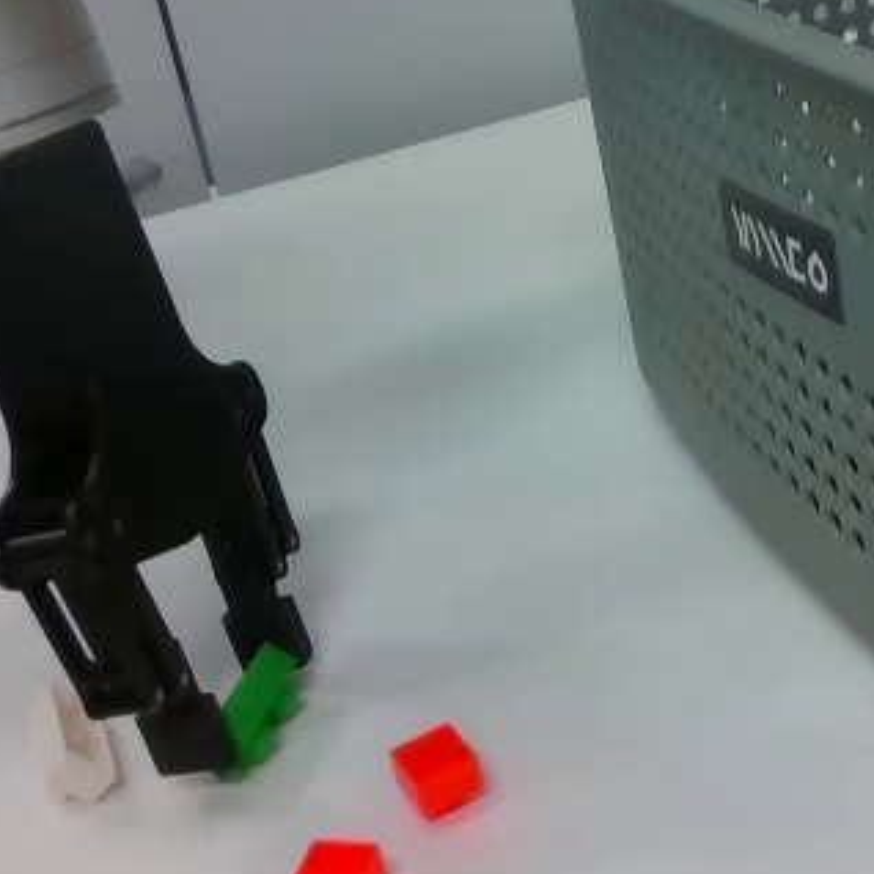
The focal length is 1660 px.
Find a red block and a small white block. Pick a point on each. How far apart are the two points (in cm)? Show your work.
Red block: at (435, 762), depth ≈ 38.3 cm
Small white block: at (70, 746), depth ≈ 42.9 cm
Offset in the image plane ≈ 9.7 cm
Depth offset = 42.9 − 38.3 = 4.6 cm
Straight-line distance = √(offset in the image plane² + depth offset²) = √(9.7² + 4.6²) = 10.7 cm
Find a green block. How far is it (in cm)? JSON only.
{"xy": [265, 699], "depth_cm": 41.9}
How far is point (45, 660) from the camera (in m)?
0.467
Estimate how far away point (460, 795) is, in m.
0.384
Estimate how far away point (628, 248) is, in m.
0.493
